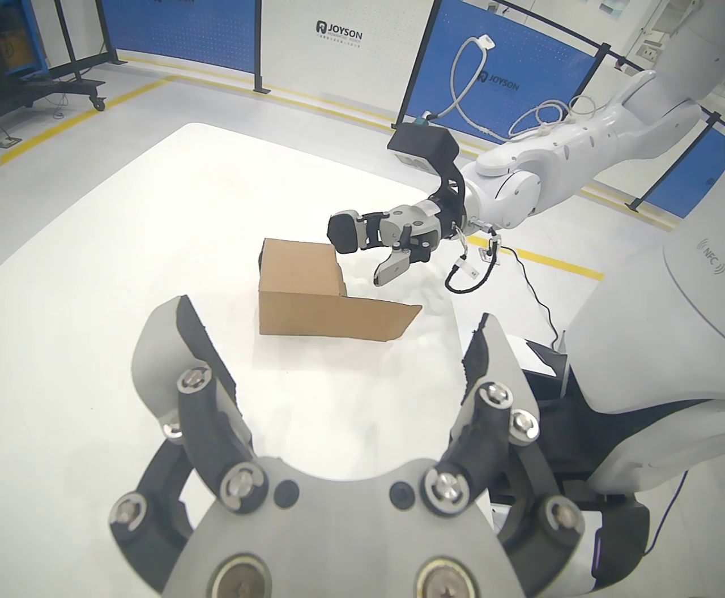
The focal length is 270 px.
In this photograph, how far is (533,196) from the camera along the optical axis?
1.163 ft

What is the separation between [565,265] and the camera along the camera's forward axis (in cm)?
177.1

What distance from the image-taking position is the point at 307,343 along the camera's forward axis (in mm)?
331

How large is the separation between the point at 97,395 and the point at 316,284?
0.23m

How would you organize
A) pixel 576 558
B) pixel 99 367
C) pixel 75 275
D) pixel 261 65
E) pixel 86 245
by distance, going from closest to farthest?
pixel 99 367 < pixel 75 275 < pixel 86 245 < pixel 576 558 < pixel 261 65

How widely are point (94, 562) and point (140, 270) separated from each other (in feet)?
0.96

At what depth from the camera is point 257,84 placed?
2548 millimetres

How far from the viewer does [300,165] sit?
600 mm

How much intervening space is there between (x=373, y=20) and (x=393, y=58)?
327mm

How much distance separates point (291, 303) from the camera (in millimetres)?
283

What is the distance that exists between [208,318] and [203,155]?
1.315 ft

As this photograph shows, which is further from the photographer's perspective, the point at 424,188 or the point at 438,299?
the point at 424,188

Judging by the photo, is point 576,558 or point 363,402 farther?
point 576,558

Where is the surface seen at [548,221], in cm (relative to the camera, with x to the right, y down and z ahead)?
(162.8, -66.5, 211.6)

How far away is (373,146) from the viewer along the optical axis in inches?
91.52

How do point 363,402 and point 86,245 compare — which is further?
point 86,245

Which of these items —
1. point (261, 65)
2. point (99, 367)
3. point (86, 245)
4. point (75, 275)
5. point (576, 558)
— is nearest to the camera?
point (99, 367)

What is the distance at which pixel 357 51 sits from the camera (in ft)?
7.52

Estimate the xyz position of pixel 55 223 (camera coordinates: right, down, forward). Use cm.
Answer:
(-39.7, -11.0, 33.9)

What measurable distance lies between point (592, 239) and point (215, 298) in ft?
9.36

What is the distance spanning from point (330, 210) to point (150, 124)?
2.14m

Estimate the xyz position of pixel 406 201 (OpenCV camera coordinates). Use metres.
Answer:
(0.137, -0.234, 0.618)

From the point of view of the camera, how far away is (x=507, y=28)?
6.582 feet
